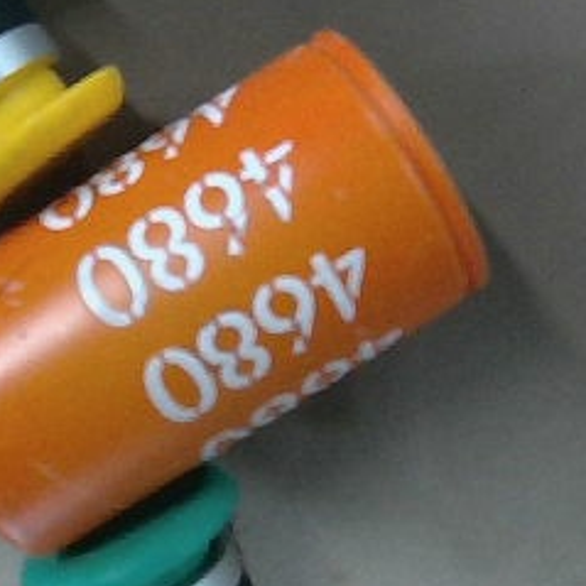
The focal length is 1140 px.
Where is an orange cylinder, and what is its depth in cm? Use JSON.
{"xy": [285, 231], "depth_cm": 15.2}
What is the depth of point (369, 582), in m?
0.21
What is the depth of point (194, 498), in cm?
17.7
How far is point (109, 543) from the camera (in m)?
0.17
